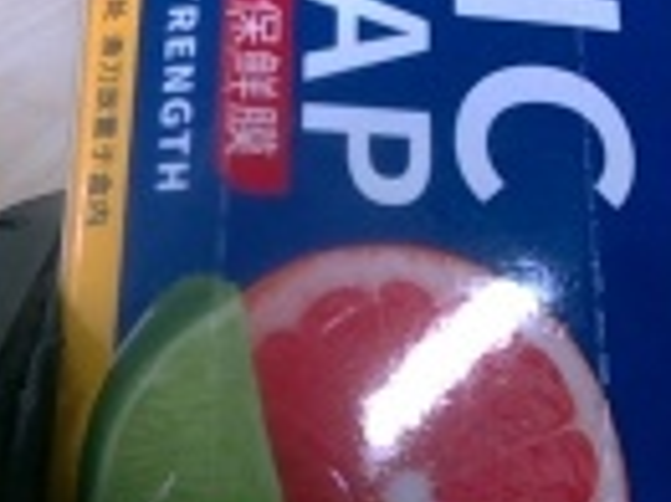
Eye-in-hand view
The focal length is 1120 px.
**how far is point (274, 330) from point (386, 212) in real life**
~0.013 metres

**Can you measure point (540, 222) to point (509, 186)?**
~0.004 metres

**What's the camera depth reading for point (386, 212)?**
~0.086 metres

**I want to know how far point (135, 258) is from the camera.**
~0.083 metres

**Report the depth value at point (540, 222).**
~0.089 metres

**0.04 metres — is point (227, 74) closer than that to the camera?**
Nope

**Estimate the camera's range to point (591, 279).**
~0.088 metres

